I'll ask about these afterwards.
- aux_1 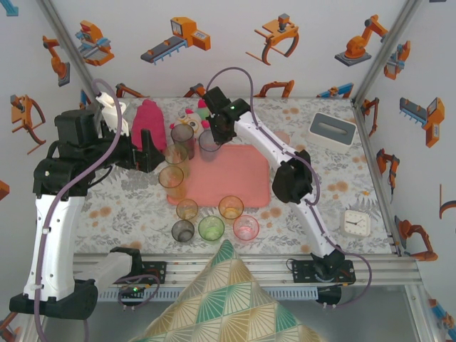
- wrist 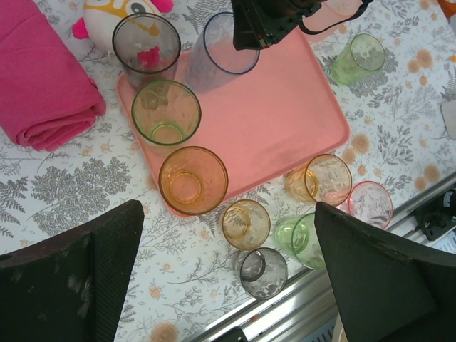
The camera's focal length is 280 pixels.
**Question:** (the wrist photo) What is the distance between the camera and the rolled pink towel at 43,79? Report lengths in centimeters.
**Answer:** 37.9cm

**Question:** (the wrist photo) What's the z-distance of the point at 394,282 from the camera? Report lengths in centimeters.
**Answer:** 7.7cm

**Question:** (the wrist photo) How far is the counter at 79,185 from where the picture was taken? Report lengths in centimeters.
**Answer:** 43.5cm

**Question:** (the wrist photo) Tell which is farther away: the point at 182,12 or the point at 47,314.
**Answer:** the point at 182,12

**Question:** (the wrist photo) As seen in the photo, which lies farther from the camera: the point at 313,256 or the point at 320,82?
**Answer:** the point at 320,82

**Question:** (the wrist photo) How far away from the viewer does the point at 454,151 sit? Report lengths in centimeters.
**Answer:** 61.3cm

